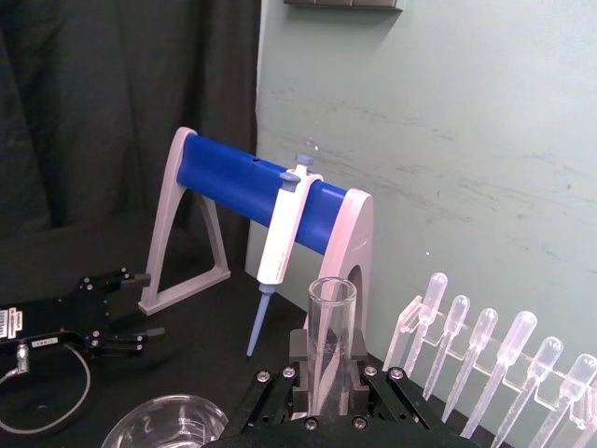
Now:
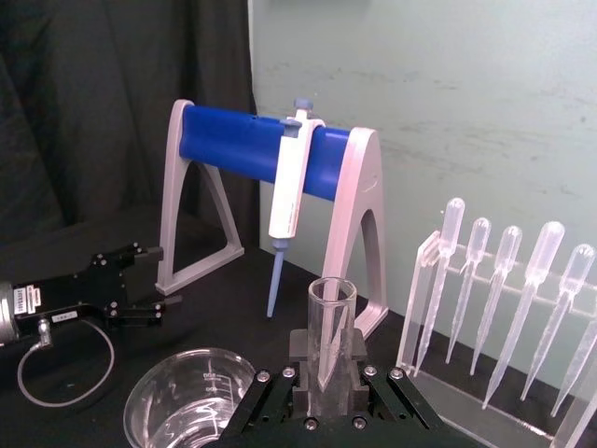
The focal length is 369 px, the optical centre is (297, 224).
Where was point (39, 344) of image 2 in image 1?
[16, 371]
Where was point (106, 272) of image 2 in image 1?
[92, 298]
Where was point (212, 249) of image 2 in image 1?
[198, 270]
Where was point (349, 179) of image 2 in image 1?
[340, 238]
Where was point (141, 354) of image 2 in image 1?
[117, 377]
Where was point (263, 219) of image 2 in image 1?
[252, 235]
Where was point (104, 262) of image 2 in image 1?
[90, 287]
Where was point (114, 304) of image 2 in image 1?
[96, 333]
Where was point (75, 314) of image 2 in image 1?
[55, 340]
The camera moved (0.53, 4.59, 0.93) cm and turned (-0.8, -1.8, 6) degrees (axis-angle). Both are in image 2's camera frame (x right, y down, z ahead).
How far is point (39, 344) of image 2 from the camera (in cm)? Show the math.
Same point in image 1: (16, 371)
Lens distortion: small
Without the rotation = (16, 371) rotated by (0.8, 1.8, -6) degrees = (51, 389)
Parallax in y = 389 - 344 = 45 px
Pixels from centre = 389 - 224 = 165 px
Depth = (focal length · move down - pixels from centre · move ahead) / parallax = (369 · 4.59 - 165 · 0.93) / 45 = (1693.71 - 153.45) / 45 = 1540.26 / 45 = 34.2 cm
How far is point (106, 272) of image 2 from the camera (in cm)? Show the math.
Same point in image 1: (92, 298)
Lens distortion: small
Without the rotation = (92, 298) rotated by (0.8, 1.8, -6) degrees = (116, 311)
Parallax in y = 311 - 272 = 39 px
Pixels from centre = 311 - 224 = 87 px
Depth = (focal length · move down - pixels from centre · move ahead) / parallax = (369 · 4.59 - 87 · 0.93) / 39 = (1693.71 - 80.91) / 39 = 1612.8 / 39 = 41.4 cm
